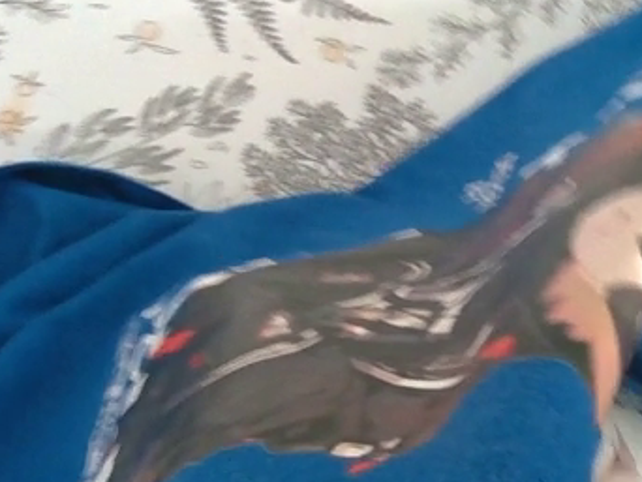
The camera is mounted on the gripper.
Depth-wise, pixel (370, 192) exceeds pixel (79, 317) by 41 millimetres.
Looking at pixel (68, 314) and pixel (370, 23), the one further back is pixel (370, 23).
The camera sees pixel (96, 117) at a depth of 296 millimetres.
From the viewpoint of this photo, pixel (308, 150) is 301 millimetres away.
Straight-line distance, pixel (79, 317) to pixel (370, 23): 168 millimetres.
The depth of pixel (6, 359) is 238 millimetres.
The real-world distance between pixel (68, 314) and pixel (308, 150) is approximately 113 millimetres.
